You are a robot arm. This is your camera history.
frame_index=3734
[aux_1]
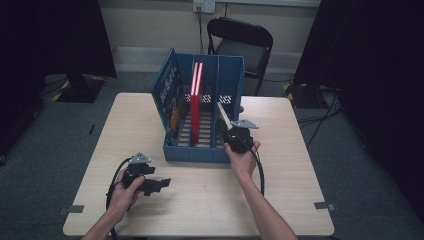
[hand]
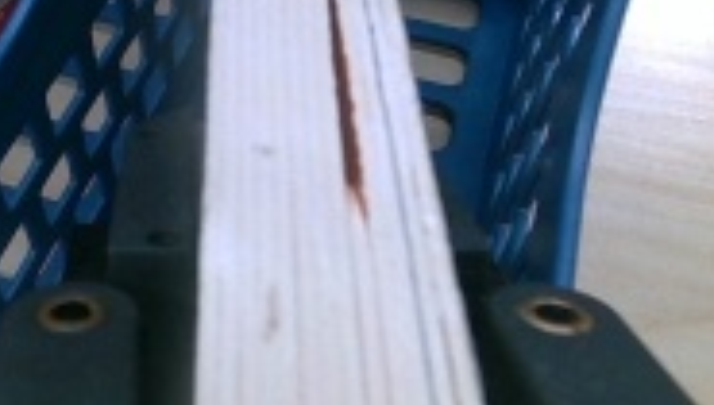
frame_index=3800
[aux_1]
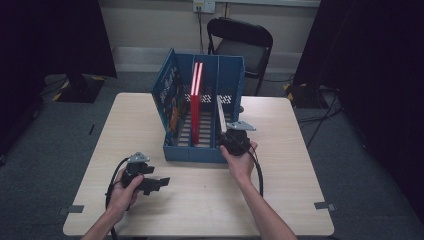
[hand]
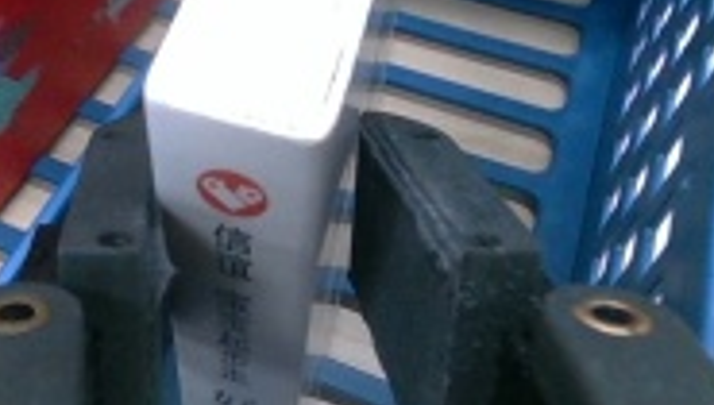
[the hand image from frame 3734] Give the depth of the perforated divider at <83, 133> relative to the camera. Looks like 16.0 centimeters.
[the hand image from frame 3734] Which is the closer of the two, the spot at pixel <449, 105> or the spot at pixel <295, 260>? The spot at pixel <295, 260> is nearer.
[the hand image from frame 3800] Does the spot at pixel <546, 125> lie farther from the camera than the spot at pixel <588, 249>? yes
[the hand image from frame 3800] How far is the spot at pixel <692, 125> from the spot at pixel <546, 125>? Somewhere around 9.8 centimeters.
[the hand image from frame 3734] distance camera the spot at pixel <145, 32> Close to 17.6 centimeters.
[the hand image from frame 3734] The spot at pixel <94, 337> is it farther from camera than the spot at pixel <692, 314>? no
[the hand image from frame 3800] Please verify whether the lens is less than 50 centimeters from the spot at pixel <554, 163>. yes
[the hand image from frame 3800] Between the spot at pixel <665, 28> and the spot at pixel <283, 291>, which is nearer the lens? It's the spot at pixel <283, 291>.
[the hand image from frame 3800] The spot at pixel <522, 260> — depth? Approximately 7.7 centimeters.
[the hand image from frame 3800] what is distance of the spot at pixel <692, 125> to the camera Depth: 14.8 centimeters.
